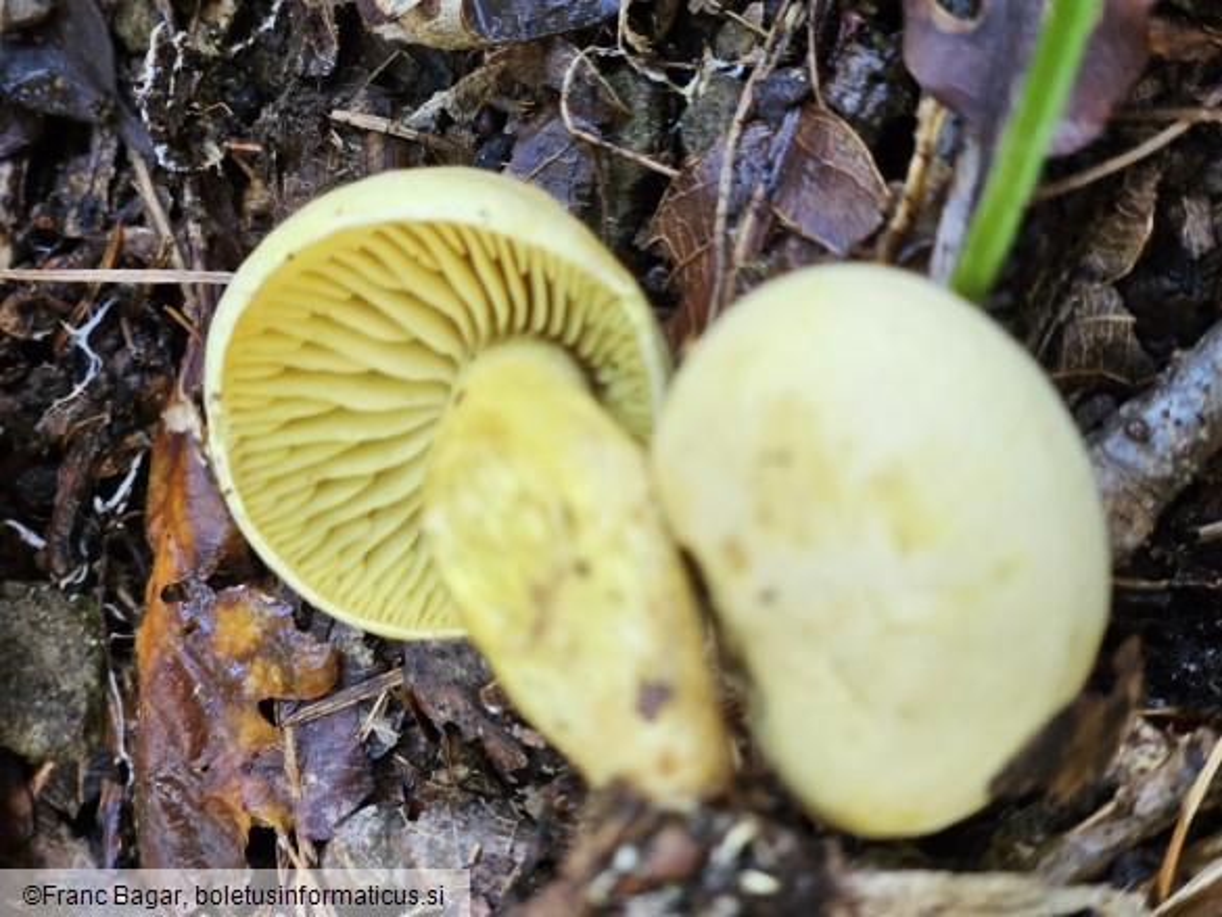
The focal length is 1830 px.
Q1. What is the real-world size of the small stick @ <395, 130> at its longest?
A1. 1.5 centimetres

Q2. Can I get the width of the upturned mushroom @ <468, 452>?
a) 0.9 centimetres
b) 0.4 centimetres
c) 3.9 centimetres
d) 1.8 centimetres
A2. c

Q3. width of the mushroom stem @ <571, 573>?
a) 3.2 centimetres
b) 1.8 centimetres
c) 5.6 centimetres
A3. b

